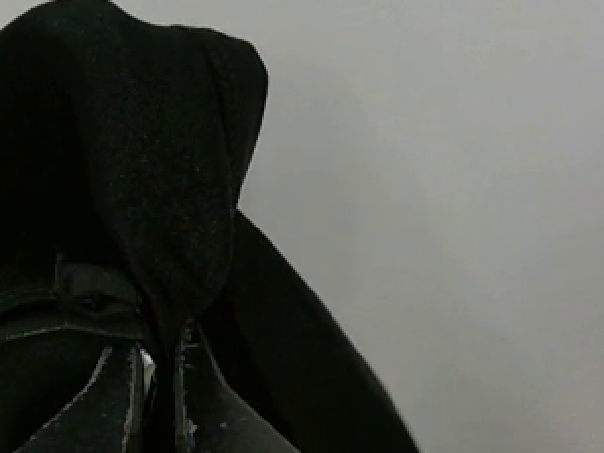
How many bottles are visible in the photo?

There are none.

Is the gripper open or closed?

It cannot be determined clearly, as the dark shapes on the left do not plainly show the state of the gripper.

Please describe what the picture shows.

The picture shows a dark, fabric-like form with worn, pale edges near its lower part, set against a plain light grey surface.

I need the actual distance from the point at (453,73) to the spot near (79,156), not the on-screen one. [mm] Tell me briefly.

151 mm or so.

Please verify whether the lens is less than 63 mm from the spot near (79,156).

No

